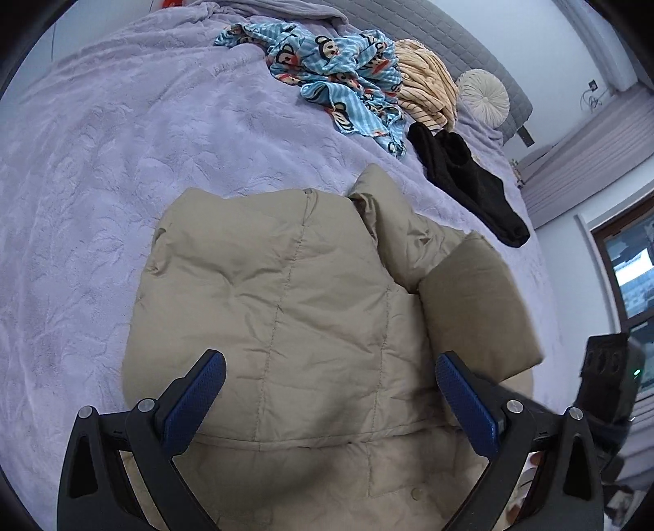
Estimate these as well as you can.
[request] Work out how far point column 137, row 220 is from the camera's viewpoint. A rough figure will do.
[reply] It's roughly 17 centimeters from the lens.
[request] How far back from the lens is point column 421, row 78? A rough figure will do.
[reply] Looks like 57 centimeters.
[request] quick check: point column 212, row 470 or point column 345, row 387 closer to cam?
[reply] Closer: point column 212, row 470
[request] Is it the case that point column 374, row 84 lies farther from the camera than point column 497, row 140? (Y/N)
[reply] N.
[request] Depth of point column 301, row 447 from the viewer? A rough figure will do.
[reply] That's 15 centimeters.
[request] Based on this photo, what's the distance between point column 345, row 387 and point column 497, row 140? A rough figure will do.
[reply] Close to 159 centimeters.
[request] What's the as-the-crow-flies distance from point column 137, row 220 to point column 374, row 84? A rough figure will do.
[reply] I get 62 centimeters.
